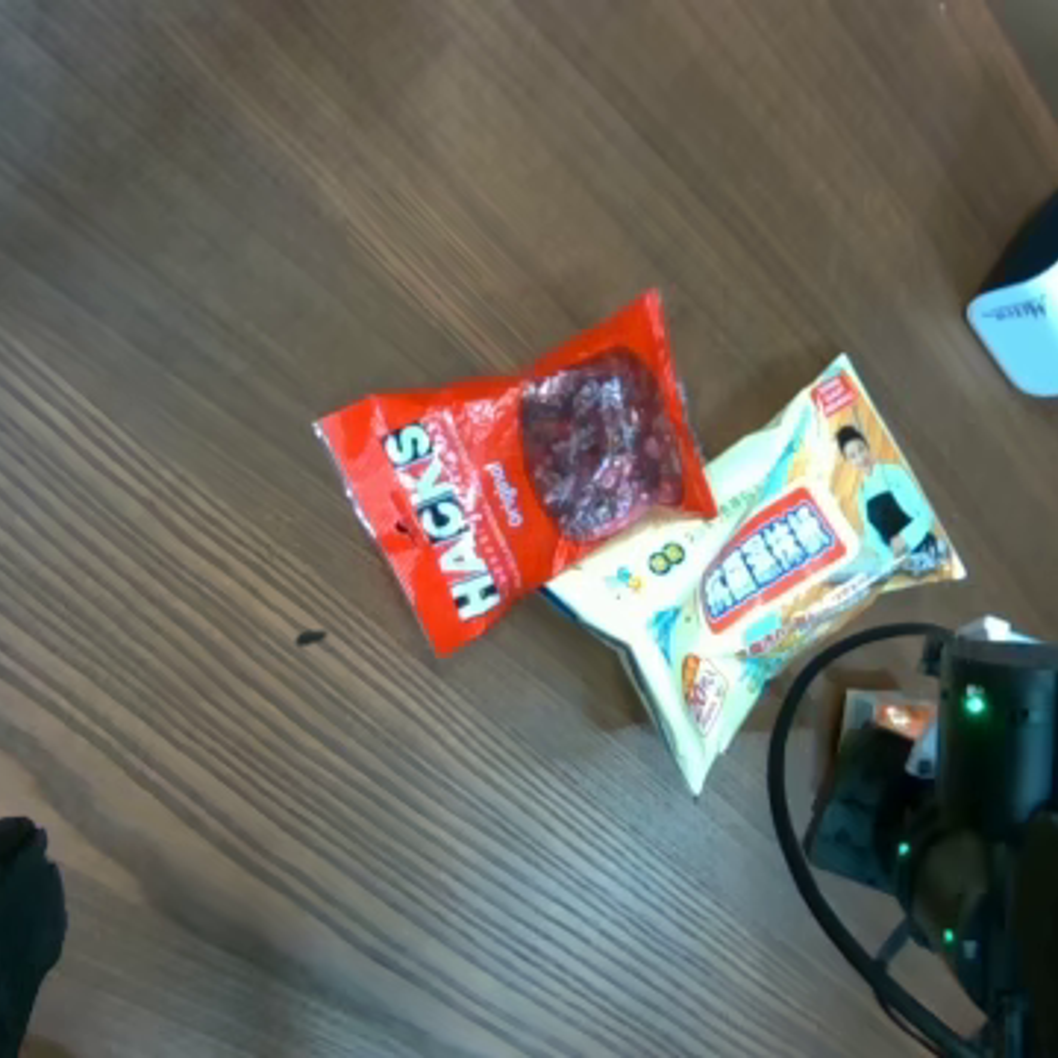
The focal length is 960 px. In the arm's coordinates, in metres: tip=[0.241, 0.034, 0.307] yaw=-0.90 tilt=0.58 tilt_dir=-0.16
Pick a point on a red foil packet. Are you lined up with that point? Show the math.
Red foil packet: at (498, 468)
Going straight down, the gripper lands at: (185, 555)
Error right in the picture: about 0.123 m
Error up in the picture: about 0.036 m
Picture right, in the arm's axes = (cos(yaw), sin(yaw)) = (cos(-0.90), sin(-0.90)) = (0.622, -0.783)
Picture up, in the arm's axes = (-sin(yaw), cos(yaw)) = (0.783, 0.622)
Move = error right * picture right + error up * picture up = 0.123 * (0.622, -0.783) + 0.036 * (0.783, 0.622) = (0.105, -0.074) m
Target = tip + move = (0.241, 0.034) + (0.105, -0.074) = (0.346, -0.040) m
Length of the move = sqrt(0.105^2 + (-0.074)^2) = 0.128 m
Lined up (within 0.02 m)? 0.128 >= 0.02, so no
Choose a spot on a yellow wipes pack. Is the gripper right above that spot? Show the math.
Yellow wipes pack: at (715, 598)
Going straight down, the gripper lands at: (185, 555)
Error right in the picture: about 0.244 m
Error up in the picture: about -0.026 m
Picture right, in the arm's axes = (cos(yaw), sin(yaw)) = (cos(-0.90), sin(-0.90)) = (0.622, -0.783)
Picture up, in the arm's axes = (-sin(yaw), cos(yaw)) = (0.783, 0.622)
Move = error right * picture right + error up * picture up = 0.244 * (0.622, -0.783) + (-0.026) * (0.783, 0.622) = (0.131, -0.207) m
Target = tip + move = (0.241, 0.034) + (0.131, -0.207) = (0.372, -0.173) m
Length of the move = sqrt(0.131^2 + (-0.207)^2) = 0.245 m
Lined up (within 0.02 m)? 0.245 >= 0.02, so no
